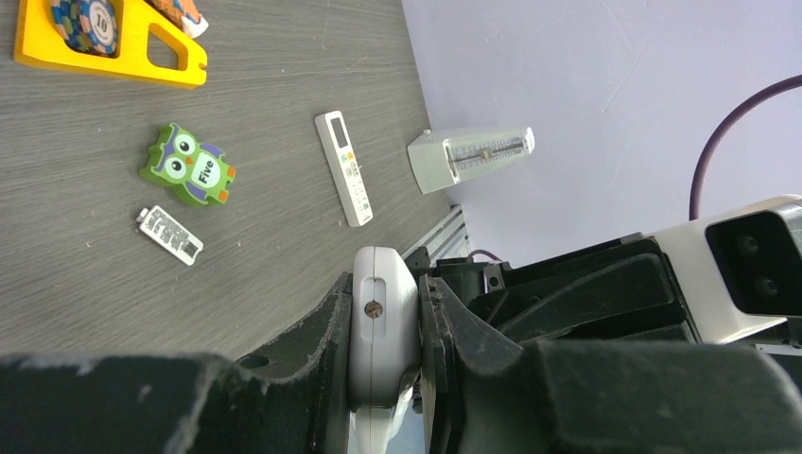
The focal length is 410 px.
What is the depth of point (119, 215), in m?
0.307
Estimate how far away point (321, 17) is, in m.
0.542
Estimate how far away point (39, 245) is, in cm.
26.3
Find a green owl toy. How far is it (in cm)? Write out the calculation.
Position in the image: (187, 167)
Edges: (176, 194), (204, 144)
Size in the image = sqrt((204 - 176)^2 + (194 - 144)^2) = 57 px
Actual size ≈ 4.9 cm
Distance from the camera = focal length * actual size / size in the image = 410 * 4.9 / 57 = 35.2 cm
